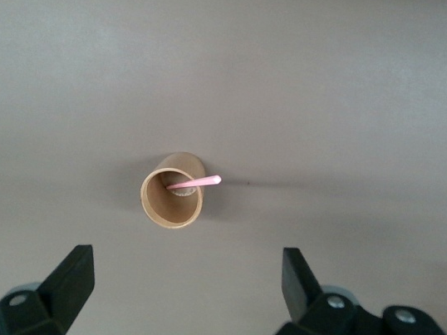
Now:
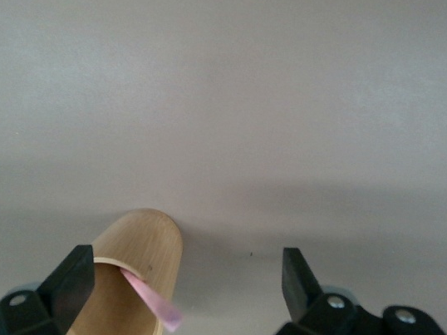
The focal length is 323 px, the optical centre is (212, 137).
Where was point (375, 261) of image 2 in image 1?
[326, 189]
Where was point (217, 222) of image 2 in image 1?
[227, 161]
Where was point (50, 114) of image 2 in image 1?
[123, 89]
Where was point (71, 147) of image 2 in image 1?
[135, 111]
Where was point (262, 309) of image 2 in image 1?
[254, 217]
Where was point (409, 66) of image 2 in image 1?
[354, 65]
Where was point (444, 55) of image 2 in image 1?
[377, 59]
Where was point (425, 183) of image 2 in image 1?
[361, 141]
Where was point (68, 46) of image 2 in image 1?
[135, 45]
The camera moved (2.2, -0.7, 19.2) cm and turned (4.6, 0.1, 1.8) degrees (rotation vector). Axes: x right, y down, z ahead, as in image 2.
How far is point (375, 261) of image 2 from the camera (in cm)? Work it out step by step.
In image 1: (326, 189)
Lens distortion: small
With the camera's turn undone = (326, 189) rotated by (-4.6, -0.1, -1.8) degrees = (329, 212)
Parallax in y = 212 - 261 = -49 px
Pixels from centre = 212 - 137 = 75 px
Depth = (focal length * move down - pixels from centre * move ahead) / parallax = (323 * (-0.7) - 75 * 19.2) / (-49) = (-226.1 - 1440) / (-49) = -1666.1 / (-49) = 34.0 cm
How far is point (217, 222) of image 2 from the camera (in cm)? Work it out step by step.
In image 1: (227, 161)
Lens distortion: small
With the camera's turn undone = (227, 161) rotated by (-4.6, -0.1, -1.8) degrees = (228, 187)
Parallax in y = 187 - 222 = -35 px
Pixels from centre = 187 - 137 = 50 px
Depth = (focal length * move down - pixels from centre * move ahead) / parallax = (323 * (-0.7) - 50 * 19.2) / (-35) = (-226.1 - 960) / (-35) = -1186.1 / (-35) = 33.9 cm
